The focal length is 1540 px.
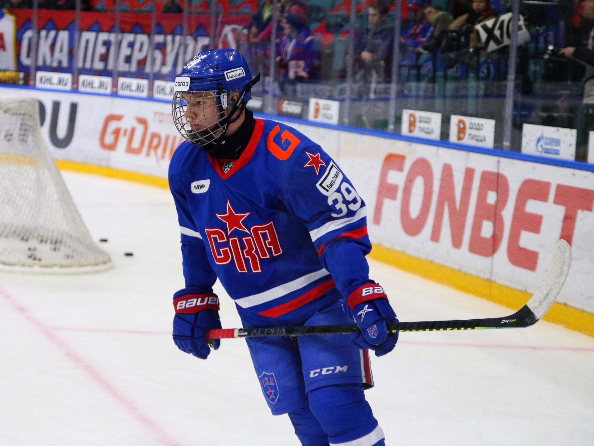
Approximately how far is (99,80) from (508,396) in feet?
39.0

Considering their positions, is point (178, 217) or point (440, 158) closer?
point (178, 217)

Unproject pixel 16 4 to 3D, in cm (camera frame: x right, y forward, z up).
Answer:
(-349, 1923, 272)

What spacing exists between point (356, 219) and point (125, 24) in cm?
1448

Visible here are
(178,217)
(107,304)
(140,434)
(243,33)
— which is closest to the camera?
(178,217)

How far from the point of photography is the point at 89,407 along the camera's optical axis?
5.65 metres

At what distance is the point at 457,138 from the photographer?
9731 millimetres

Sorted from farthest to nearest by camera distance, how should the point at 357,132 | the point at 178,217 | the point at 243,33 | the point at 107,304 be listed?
the point at 243,33, the point at 357,132, the point at 107,304, the point at 178,217

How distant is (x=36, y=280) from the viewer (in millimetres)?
9075

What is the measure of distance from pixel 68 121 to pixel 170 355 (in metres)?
10.9

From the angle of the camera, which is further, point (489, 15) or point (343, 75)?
point (343, 75)

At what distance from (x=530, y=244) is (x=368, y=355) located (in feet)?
15.2

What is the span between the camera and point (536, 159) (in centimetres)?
836

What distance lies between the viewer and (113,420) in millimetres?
5451

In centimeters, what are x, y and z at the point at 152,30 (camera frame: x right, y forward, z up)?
(-160, 1708, 213)

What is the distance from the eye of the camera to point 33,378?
6179 mm

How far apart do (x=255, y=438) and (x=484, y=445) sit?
78cm

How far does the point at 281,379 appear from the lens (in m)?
3.86

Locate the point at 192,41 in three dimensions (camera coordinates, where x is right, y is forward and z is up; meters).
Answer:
(-1.10, 16.30, 1.92)

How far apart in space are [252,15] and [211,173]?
10.8m

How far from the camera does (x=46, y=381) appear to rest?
614 centimetres

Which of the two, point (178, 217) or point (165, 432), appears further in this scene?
point (165, 432)

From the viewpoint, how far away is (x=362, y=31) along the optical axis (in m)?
11.8
